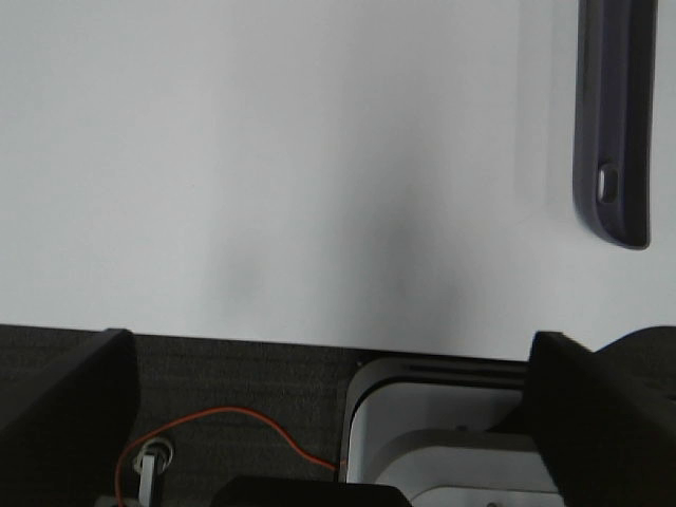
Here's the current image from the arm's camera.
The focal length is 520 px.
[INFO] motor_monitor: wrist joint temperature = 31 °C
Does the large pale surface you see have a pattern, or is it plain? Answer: Plain, with soft shadows
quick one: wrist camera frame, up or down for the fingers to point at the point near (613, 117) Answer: Up.
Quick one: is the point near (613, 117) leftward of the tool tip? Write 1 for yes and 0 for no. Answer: 0
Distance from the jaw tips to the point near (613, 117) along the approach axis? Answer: About 14.9 cm.
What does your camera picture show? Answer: It shows a smooth, pale surface with a long dark object on its right side, and a red cable and a grey item below its near edge.
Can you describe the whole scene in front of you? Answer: A plain, pale surface fills most of the view, with a long dark object that has a rounded end and a small slot lying at the upper right. Below the surface's edge is a dark, textured area with a thin red cable curving across it and a grey plastic-looking item beside it. Dark, blurry shapes, probably parts of the gripper, show at the bottom corners.
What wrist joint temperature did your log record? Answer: 31 °C
